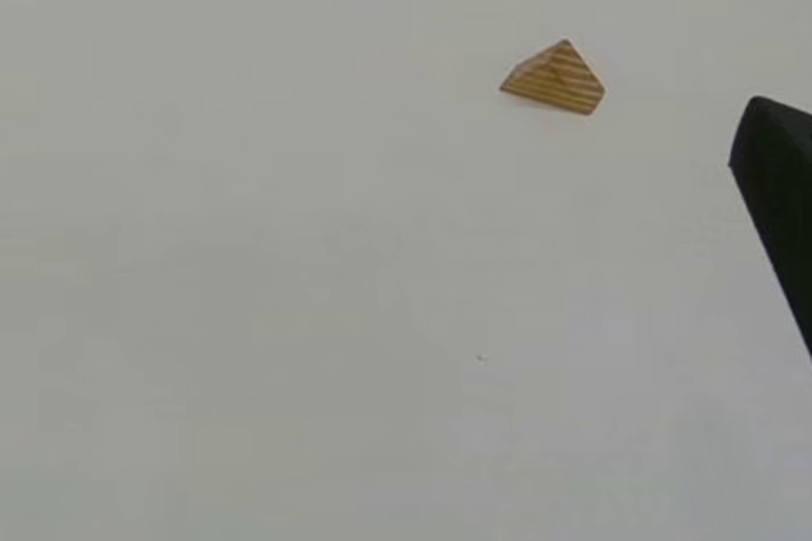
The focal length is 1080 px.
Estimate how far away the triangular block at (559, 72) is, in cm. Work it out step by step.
Real size ≈ 4.2 cm
Edge pixels: (522, 62), (603, 85)
Size in the image = sqrt((603 - 522)^2 + (85 - 62)^2) = 84 px
Distance = focal length * real size / size in the image = 1080 * 4.2 / 84 = 54.0 cm
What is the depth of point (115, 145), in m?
0.53
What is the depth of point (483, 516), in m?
0.36
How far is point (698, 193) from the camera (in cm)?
48.1
